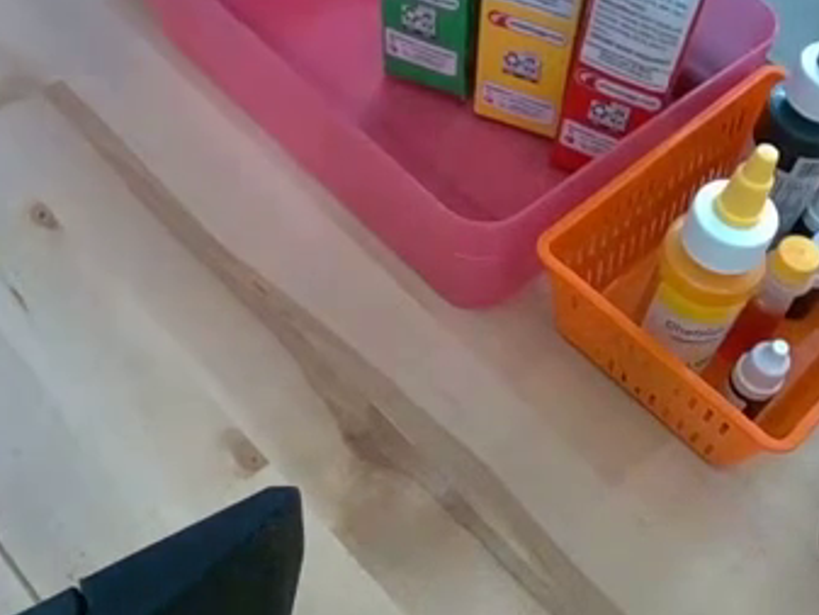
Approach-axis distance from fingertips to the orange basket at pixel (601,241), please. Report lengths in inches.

roughly 8.4 inches

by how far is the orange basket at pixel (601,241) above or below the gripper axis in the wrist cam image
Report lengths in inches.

up 0.1 inches

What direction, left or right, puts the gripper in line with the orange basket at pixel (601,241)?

right

